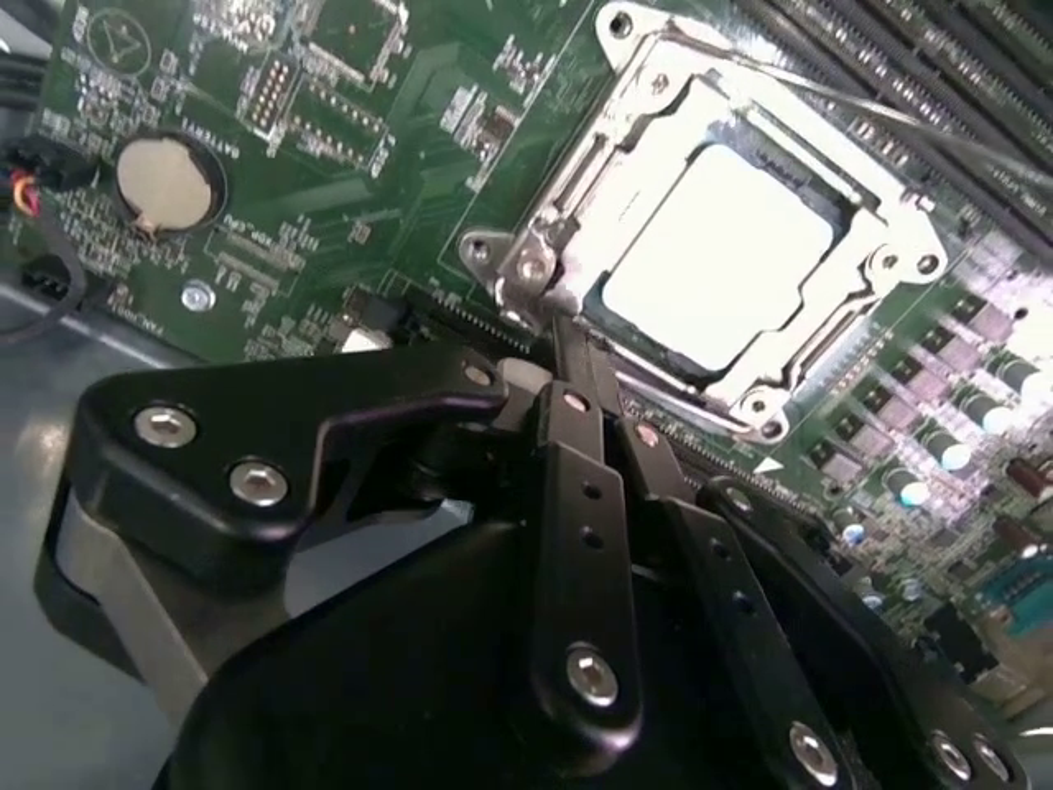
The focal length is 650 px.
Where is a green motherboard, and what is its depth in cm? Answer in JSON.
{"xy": [331, 198], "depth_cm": 15.1}
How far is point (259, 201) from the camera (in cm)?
15.1
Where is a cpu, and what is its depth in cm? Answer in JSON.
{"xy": [716, 254], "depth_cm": 15.1}
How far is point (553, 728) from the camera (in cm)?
5.8
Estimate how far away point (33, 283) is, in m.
0.150
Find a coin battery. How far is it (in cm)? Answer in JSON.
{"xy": [166, 183], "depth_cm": 14.2}
